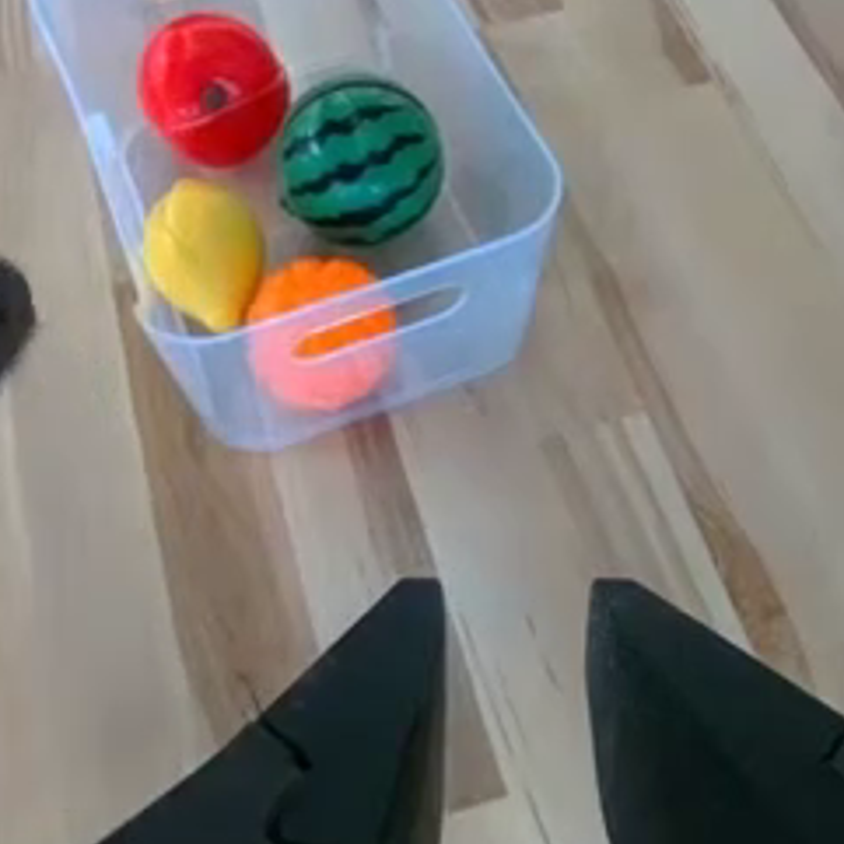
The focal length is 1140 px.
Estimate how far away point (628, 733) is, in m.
0.090
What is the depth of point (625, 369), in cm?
41.5
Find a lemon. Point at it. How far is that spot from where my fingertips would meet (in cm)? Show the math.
Where the fingertips would meet: at (537, 639), depth ≈ 11.0 cm
Lemon: at (201, 246), depth ≈ 39.0 cm
Ahead = object depth - fingertip depth = 39.0 - 11.0 = 28.0 cm
Right of the fingertips ≈ -8.9 cm
Down from the fingertips ≈ -8.6 cm
Total distance = sqrt(ahead^2 + right^2 + down^2) = sqrt(28.0^2 + (-8.9)^2 + (-8.6)^2) = 30.6 cm
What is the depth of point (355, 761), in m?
0.069
